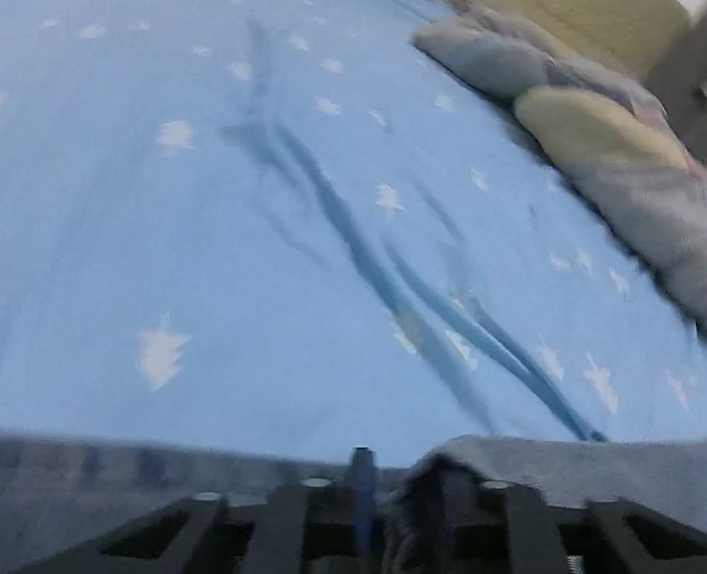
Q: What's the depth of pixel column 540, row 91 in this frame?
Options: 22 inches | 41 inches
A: 22 inches
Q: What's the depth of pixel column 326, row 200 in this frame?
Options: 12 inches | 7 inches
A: 12 inches
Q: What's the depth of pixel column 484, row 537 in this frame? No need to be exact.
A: 3 inches.
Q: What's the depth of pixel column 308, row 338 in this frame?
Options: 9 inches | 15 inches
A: 9 inches
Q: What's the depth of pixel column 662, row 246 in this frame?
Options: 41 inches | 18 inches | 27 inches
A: 18 inches
